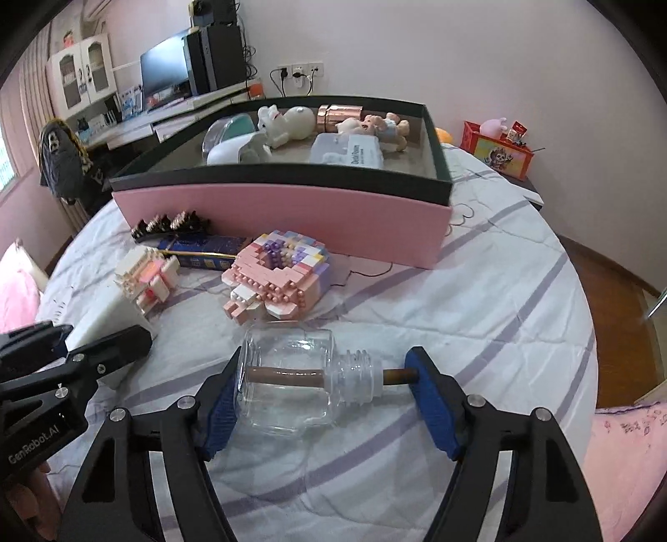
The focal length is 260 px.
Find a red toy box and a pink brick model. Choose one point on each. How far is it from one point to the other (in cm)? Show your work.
Red toy box: pixel (501, 155), depth ≈ 83.6 cm
Pink brick model: pixel (279, 277), depth ≈ 12.0 cm
Gap across the image ≈ 96.9 cm
Depth gap = 83.6 - 12.0 = 71.6 cm
Distance = √(gap across the image² + depth gap²) = √(96.9² + 71.6²) = 120.5 cm
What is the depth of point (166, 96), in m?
1.11
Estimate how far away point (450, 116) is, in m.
0.96
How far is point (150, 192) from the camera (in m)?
0.16
